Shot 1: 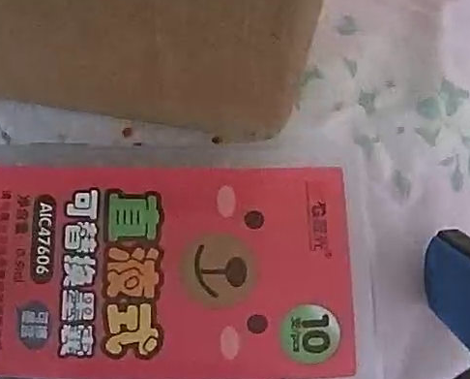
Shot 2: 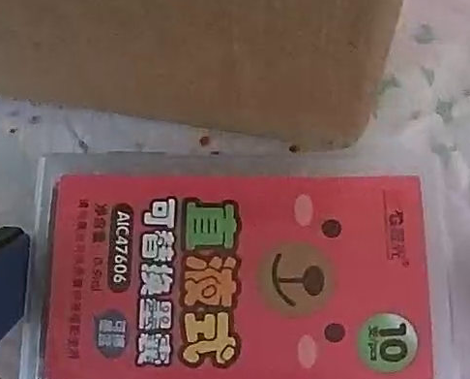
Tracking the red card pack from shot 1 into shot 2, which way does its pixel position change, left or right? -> right
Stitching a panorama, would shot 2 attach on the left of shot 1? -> yes
